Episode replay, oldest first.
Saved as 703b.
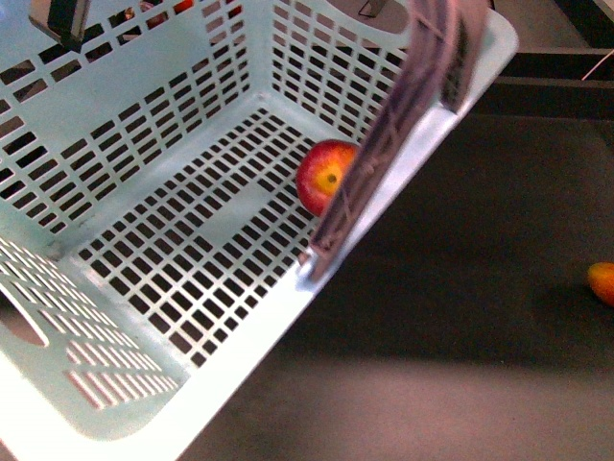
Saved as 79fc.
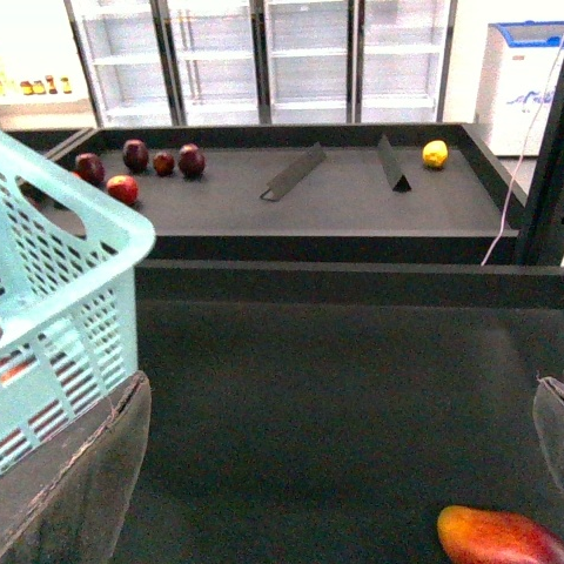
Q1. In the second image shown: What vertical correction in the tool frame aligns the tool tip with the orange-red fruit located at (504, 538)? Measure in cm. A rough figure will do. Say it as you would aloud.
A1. Down by thirty-four centimetres.

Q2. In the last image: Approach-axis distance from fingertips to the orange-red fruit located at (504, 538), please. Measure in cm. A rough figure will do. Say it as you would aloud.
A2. Eighteen centimetres.

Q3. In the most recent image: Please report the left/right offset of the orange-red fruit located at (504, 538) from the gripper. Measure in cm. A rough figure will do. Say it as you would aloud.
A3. Right by eighteen centimetres.

